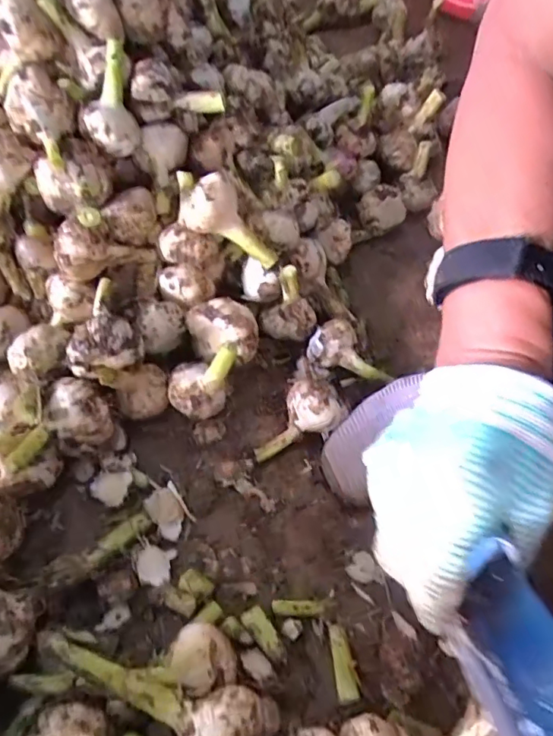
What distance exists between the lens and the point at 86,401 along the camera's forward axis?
411 mm

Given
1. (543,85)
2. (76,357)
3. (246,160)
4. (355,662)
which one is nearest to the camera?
(543,85)

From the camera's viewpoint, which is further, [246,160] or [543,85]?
[246,160]

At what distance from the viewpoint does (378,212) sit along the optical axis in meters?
0.579

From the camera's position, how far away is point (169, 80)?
476 millimetres

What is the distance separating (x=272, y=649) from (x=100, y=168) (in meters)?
0.391

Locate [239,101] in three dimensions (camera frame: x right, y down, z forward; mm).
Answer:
(-37, -270, 543)

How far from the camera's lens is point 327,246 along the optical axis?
54.7cm

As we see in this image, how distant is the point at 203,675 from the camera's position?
31.3 centimetres

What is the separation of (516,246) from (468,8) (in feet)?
2.866

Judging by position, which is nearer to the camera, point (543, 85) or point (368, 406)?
point (543, 85)

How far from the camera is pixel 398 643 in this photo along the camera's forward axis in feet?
1.193

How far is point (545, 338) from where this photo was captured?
24.7cm

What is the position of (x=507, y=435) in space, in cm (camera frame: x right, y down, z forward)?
(9.4, 2.8, 21.6)

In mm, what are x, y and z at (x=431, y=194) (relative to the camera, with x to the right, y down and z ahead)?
(184, -206, 640)

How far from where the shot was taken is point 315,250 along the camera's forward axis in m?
0.517

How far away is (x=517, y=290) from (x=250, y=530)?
263mm

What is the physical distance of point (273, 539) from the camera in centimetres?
40.8

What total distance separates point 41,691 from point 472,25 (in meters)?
1.075

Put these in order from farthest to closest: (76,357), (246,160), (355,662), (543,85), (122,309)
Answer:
(246,160) > (122,309) > (76,357) > (355,662) > (543,85)

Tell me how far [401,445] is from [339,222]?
36.3cm

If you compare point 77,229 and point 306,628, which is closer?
point 306,628

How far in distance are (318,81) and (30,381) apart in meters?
0.493
